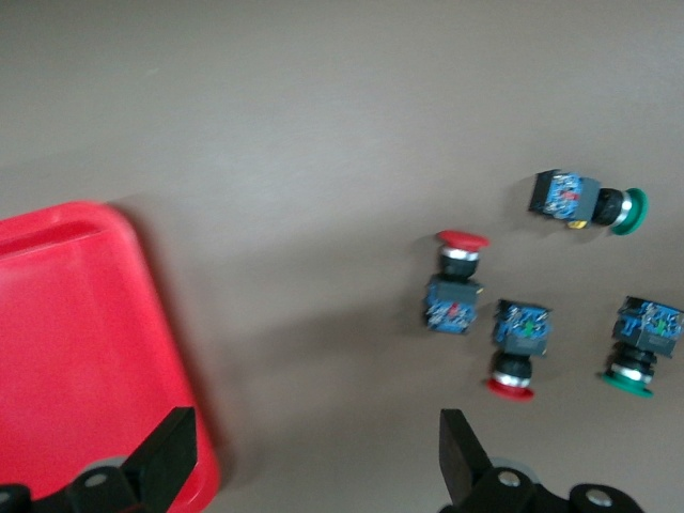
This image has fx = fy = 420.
What's the z-distance of the point at (372, 95) from the camera, in m? No need to be exact. Answer: 0.32
the depth at the point at (466, 168), in m? No need to be exact. Answer: 0.34
What's the straight distance from the point at (394, 312) over to the point at (466, 168), in m? No need to be exact. Answer: 0.13
how far between the point at (664, 244) and the point at (372, 95)
Report lengths in m. No need to be exact. Answer: 0.28
Find the depth of the point at (394, 312). Report lengths in m. No need to be exact. Answer: 0.35
